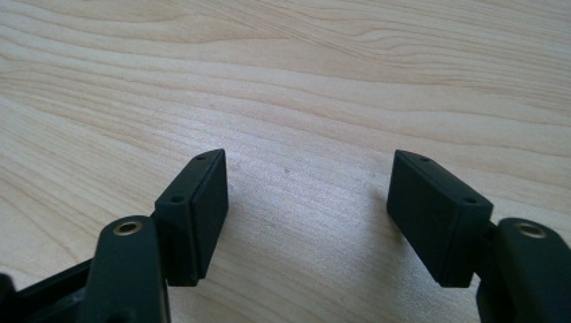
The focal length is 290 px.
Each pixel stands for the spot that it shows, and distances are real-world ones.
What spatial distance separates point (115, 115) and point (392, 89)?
4.88 inches

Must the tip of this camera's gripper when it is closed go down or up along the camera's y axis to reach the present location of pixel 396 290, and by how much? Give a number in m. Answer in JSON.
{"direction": "down", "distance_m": 0.034}

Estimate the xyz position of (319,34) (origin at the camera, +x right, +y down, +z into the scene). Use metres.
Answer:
(0.018, -0.066, 0.153)

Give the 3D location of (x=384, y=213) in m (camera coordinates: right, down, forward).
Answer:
(0.036, 0.019, 0.105)

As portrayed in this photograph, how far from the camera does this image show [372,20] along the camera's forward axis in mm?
158

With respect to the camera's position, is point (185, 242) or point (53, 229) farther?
point (53, 229)

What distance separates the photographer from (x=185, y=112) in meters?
0.127

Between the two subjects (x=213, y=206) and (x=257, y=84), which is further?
(x=257, y=84)

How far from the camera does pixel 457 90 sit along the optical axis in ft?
0.438

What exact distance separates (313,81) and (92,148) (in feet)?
0.323

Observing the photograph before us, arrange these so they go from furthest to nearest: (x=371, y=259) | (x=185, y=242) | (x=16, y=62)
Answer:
(x=16, y=62), (x=371, y=259), (x=185, y=242)

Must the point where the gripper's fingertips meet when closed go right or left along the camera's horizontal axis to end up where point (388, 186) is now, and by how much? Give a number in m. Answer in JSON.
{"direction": "right", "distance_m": 0.030}

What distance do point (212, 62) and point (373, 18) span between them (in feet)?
0.298

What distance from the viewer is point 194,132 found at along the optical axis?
0.400ft

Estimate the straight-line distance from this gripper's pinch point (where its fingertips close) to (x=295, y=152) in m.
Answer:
0.012

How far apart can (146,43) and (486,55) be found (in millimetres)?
172

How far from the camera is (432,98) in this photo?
0.131m

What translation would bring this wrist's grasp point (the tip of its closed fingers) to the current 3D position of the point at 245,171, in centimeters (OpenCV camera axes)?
(-2.4, -0.3, 0.1)

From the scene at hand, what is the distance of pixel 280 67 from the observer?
0.140 metres

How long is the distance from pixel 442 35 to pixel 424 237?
0.409 ft

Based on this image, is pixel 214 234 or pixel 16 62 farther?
pixel 16 62

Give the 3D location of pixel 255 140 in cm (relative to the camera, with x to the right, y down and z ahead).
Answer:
(-1.2, -0.8, 12.0)

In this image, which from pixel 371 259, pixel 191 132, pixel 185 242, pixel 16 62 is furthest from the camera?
pixel 16 62

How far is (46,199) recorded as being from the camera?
0.352 ft

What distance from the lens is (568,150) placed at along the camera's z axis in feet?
0.387

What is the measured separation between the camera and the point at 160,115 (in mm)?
127

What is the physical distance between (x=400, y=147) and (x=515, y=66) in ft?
0.263
